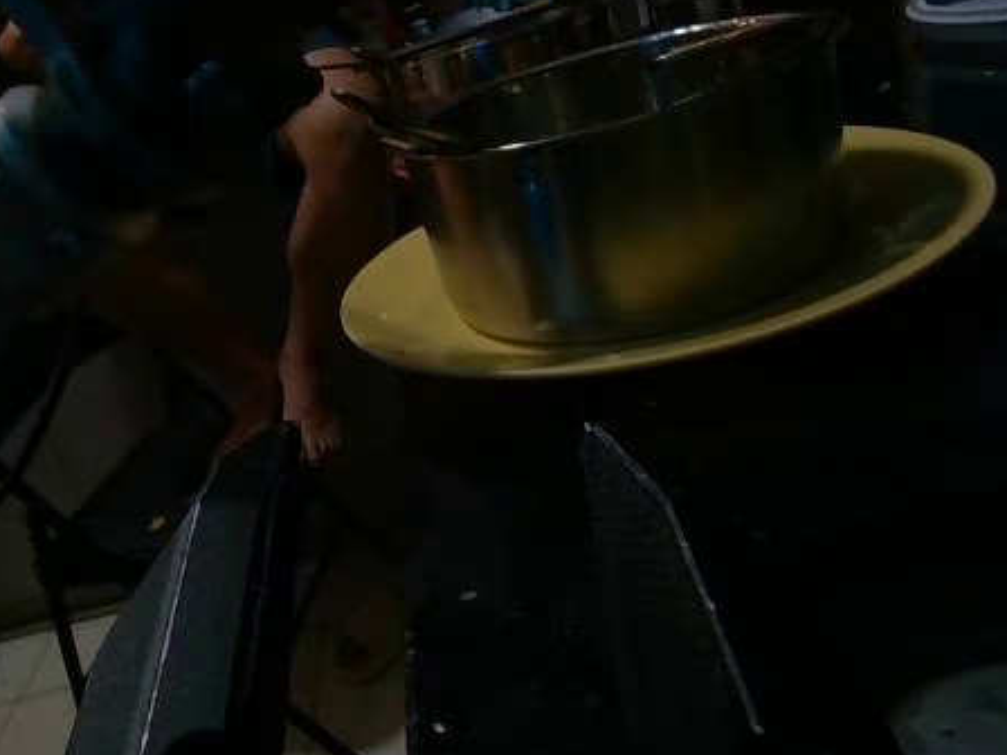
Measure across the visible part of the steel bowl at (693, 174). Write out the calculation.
True span ≈ 12.0 cm
Edges: (433, 244), (839, 136)
Span in the image = √((839 - 433)² + (244 - 136)²) = 420 px
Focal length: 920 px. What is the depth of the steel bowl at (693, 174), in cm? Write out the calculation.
Distance = focal length × true span / span in the image = 920 × 12.0 / 420 = 26.3 cm
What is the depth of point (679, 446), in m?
0.22
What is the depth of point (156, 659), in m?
0.07
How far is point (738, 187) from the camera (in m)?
0.24
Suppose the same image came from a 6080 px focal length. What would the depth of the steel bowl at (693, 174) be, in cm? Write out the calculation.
Distance = focal length × true span / span in the image = 6080 × 12.0 / 420 = 173.7 cm
